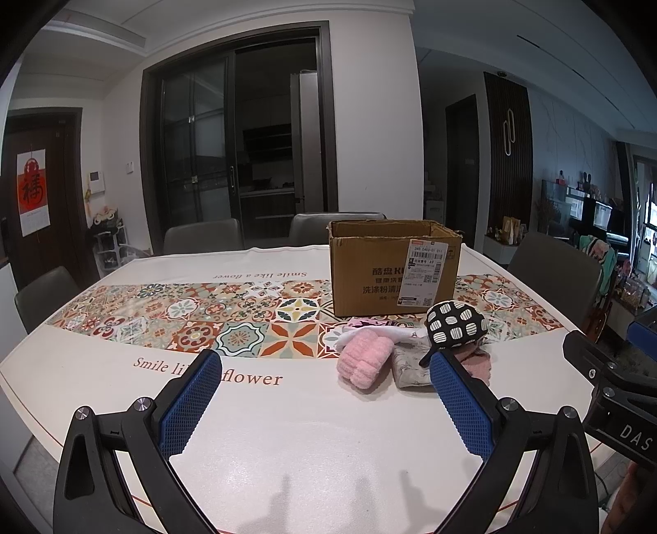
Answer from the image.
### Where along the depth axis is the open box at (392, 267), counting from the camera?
0.420 metres

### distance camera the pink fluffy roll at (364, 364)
0.291 metres

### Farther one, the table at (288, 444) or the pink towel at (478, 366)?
The pink towel

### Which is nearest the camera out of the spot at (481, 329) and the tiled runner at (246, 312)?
The spot at (481, 329)

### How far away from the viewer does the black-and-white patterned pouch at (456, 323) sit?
0.320 metres

